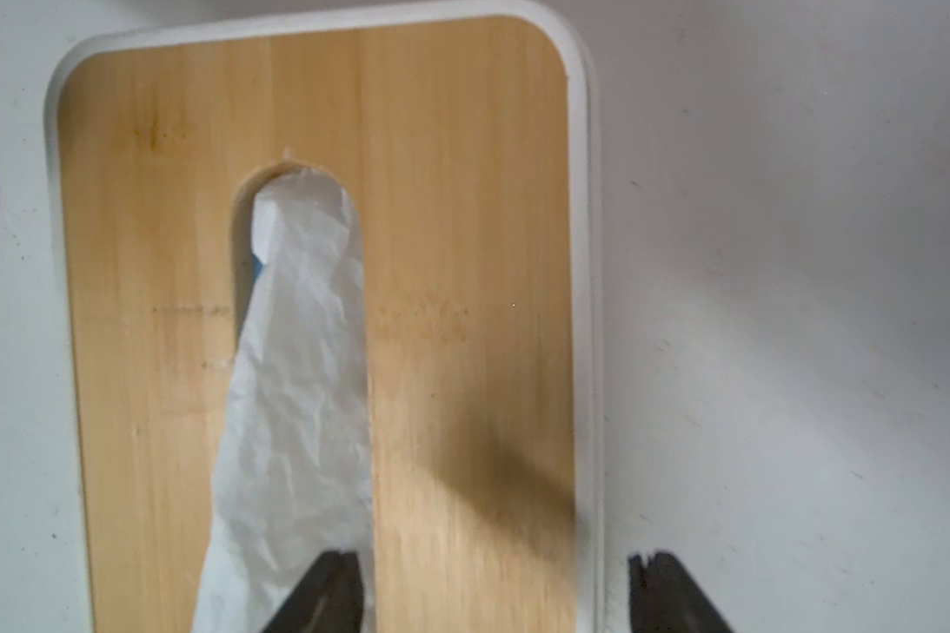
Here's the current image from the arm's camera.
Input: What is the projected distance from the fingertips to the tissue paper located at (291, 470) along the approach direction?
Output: 23 millimeters.
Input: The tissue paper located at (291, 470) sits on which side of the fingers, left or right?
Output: I'm going with left.
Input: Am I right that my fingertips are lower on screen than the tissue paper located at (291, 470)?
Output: Yes.
